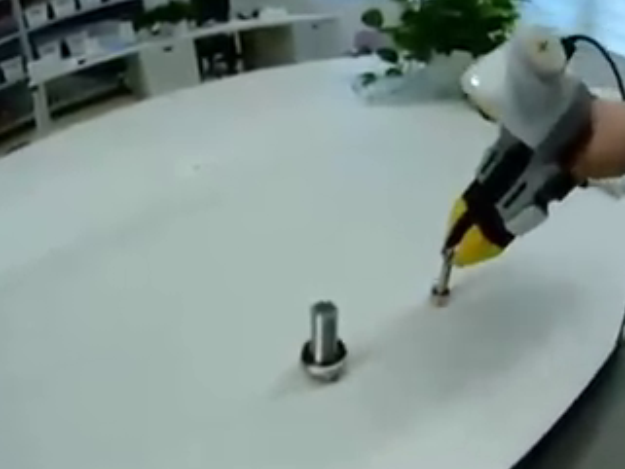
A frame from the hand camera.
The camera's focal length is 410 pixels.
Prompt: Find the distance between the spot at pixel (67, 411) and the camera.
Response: 0.281 meters.

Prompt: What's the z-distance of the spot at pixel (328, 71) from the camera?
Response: 1.199 meters.

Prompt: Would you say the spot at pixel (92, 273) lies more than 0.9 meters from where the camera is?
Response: Nope.

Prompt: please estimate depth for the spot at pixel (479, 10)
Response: 0.808 meters.

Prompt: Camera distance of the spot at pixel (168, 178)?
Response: 0.624 meters.

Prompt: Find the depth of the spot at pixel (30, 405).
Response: 0.283 meters.

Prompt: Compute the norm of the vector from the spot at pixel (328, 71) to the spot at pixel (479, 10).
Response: 0.519 meters.

